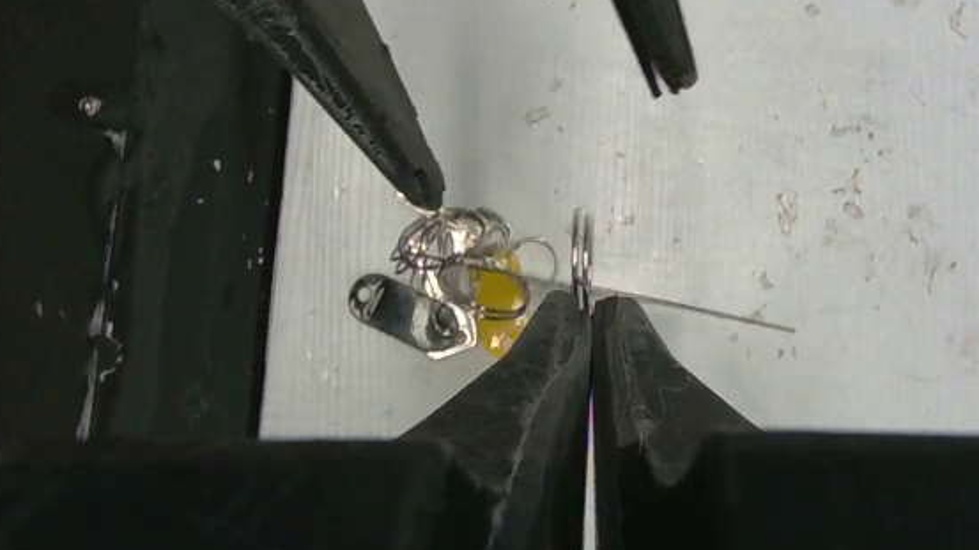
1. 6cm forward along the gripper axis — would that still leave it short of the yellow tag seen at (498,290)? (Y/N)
Y
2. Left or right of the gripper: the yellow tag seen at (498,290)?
Looks like left.
